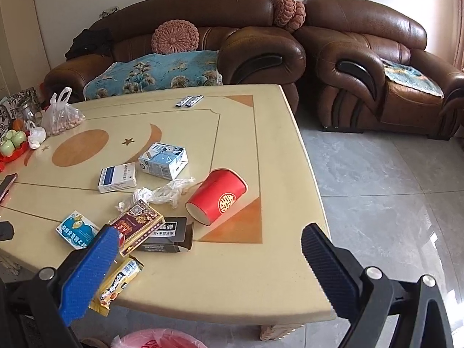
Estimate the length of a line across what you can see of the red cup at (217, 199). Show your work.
True size ≈ 5.9 cm
Opposite edges: (202, 182), (227, 209)
Size in the image = √((227 − 202)² + (209 − 182)²) = 37 px
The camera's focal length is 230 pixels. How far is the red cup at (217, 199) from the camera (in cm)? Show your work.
Distance = focal length × true size ÷ size in the image = 230 × 5.9 ÷ 37 = 36.7 cm
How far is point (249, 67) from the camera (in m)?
1.153
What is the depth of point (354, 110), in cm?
120.6
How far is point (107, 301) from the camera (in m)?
0.246
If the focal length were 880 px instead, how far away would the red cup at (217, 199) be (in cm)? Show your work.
Distance = focal length × true size ÷ size in the image = 880 × 5.9 ÷ 37 = 140.3 cm
